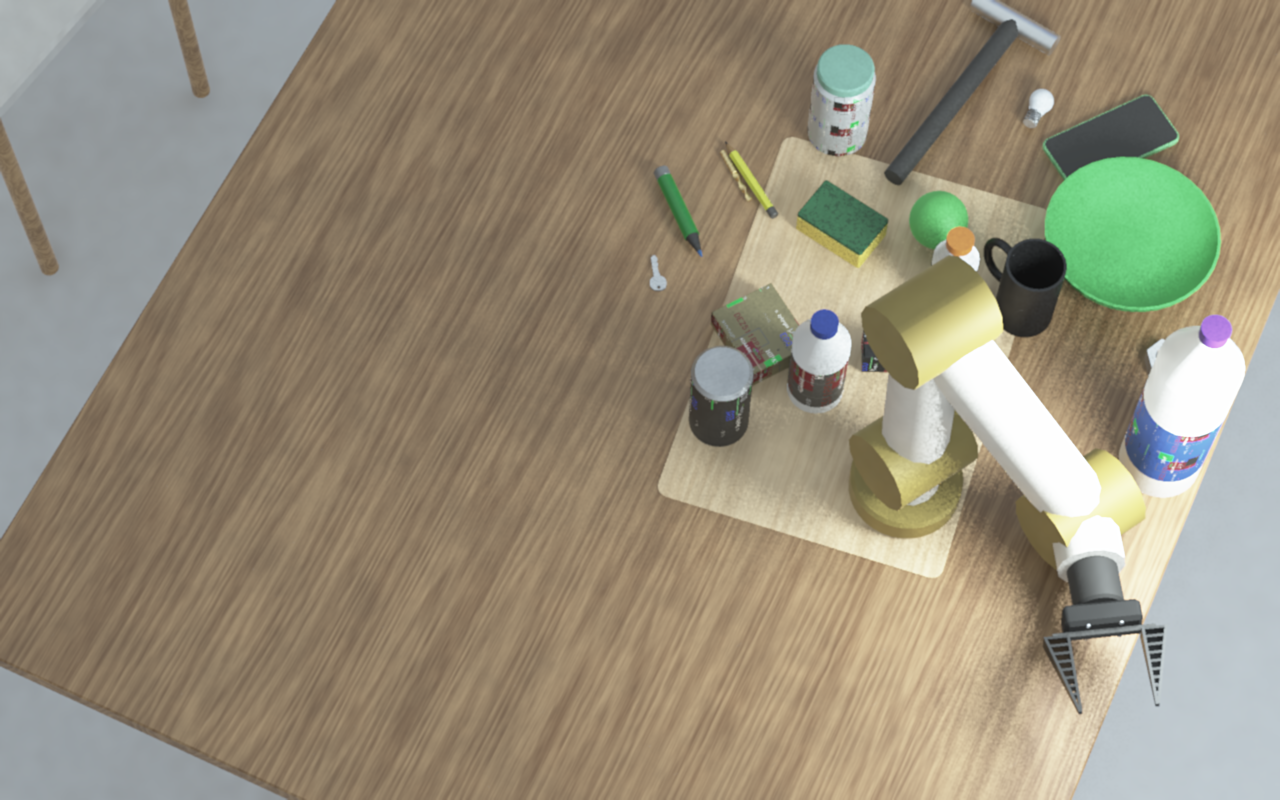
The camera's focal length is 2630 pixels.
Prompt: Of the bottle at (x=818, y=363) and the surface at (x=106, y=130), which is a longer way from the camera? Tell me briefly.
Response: The surface at (x=106, y=130), it's more distant.

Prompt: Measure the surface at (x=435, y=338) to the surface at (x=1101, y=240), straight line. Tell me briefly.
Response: roughly 0.76 m

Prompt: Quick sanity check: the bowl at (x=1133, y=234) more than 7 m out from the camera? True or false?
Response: False.

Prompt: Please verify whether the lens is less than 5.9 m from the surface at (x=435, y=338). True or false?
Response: True.

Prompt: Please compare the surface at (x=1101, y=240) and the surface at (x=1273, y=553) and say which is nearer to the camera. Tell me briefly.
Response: The surface at (x=1101, y=240) is closer to the camera.

